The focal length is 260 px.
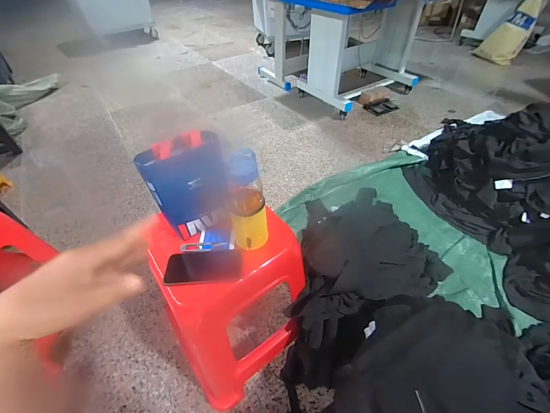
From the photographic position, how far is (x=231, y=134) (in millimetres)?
1775

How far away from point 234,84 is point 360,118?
3.831 ft

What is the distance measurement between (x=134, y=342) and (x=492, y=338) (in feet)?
3.254

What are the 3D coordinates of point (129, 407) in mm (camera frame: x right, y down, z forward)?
(-423, 585, 769)

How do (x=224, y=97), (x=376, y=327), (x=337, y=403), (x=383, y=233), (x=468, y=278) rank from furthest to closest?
(x=224, y=97)
(x=468, y=278)
(x=383, y=233)
(x=376, y=327)
(x=337, y=403)

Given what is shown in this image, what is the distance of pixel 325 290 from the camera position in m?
0.677

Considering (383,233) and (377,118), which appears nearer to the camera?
(383,233)

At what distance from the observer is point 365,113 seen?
1881 mm

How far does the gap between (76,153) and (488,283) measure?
2257mm

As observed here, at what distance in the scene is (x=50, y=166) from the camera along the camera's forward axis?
63.03 inches

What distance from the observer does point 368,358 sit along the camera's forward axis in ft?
1.671

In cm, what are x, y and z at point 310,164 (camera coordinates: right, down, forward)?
(20.9, -24.2, 154.5)

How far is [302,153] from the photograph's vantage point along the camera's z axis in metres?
1.634

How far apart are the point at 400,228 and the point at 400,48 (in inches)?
61.34

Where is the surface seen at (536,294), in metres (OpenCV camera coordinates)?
(0.882, 0.296, 0.895)

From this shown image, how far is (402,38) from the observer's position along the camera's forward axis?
1.844 m

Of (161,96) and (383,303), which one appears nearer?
(383,303)

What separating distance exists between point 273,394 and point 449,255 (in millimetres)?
826

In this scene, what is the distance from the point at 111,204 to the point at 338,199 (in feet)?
3.871

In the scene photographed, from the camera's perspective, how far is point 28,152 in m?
1.690

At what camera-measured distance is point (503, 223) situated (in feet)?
3.448

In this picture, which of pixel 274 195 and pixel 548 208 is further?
pixel 274 195

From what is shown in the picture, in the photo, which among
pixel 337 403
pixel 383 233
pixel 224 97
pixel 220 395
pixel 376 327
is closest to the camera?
pixel 337 403
